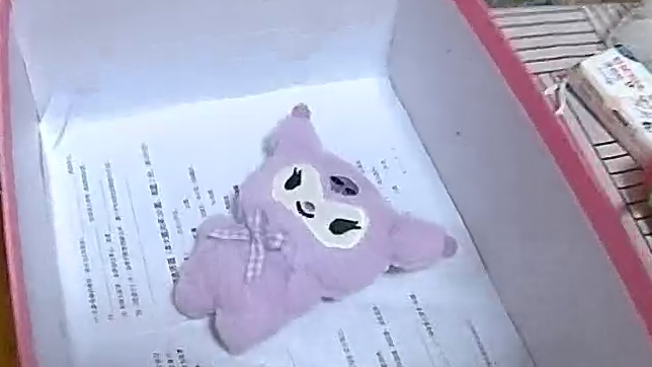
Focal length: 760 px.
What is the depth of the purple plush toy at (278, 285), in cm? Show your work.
Physical size ~ 9.7 cm
Edge pixels: (225, 346), (369, 184)
Size in the image = sqrt((369 - 225)**2 + (346 - 184)**2) = 217 px
Depth = focal length * physical size / size in the image = 760 * 9.7 / 217 = 34.0 cm
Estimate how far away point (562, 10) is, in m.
0.493
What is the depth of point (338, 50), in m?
0.406
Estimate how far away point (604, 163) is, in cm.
41.7
